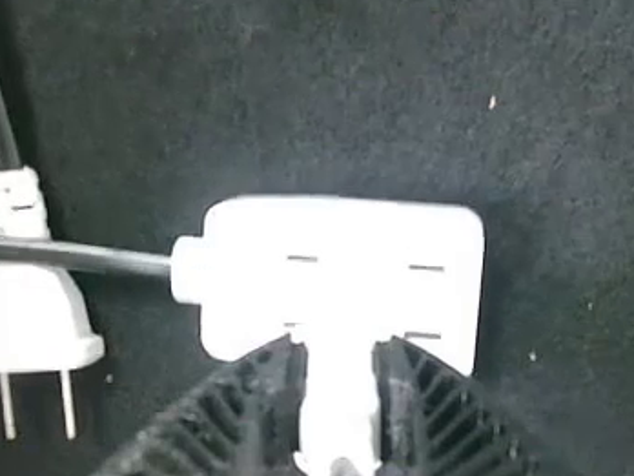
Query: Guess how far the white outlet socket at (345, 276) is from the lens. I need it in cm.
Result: 14.9 cm
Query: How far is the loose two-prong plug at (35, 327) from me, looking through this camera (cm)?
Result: 16.8 cm
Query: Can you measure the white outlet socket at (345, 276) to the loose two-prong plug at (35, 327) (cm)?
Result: 6.4 cm
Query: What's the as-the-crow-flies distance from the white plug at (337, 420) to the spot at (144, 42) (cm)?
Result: 8.6 cm
